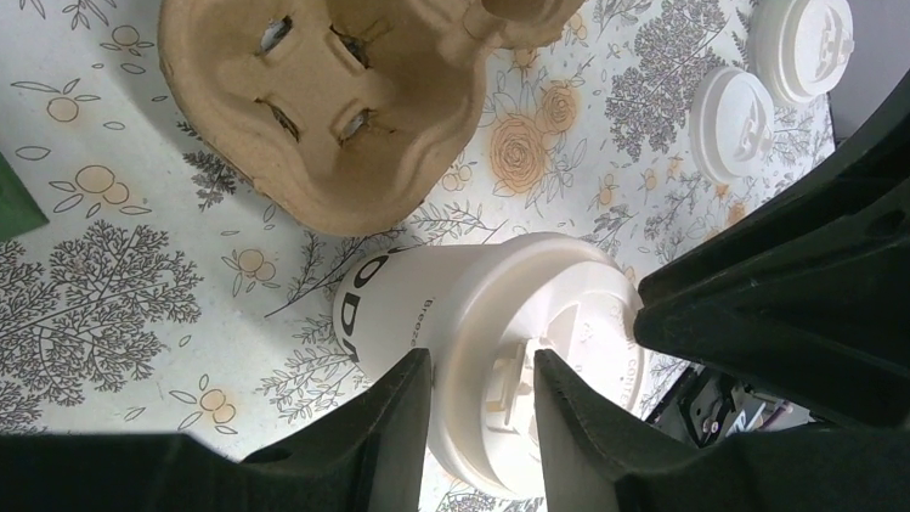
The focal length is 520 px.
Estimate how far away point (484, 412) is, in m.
0.145
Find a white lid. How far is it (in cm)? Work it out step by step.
Location: (730, 111)
Edge pixels: (732, 68), (732, 180)
Apparent size = 180 - 68 = 112 px
Actual size ≈ 8.2 cm
Depth = focal length * actual size / apparent size = 520 * 8.2 / 112 = 38.1 cm
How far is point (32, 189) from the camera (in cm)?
17.6
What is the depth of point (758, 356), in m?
0.163
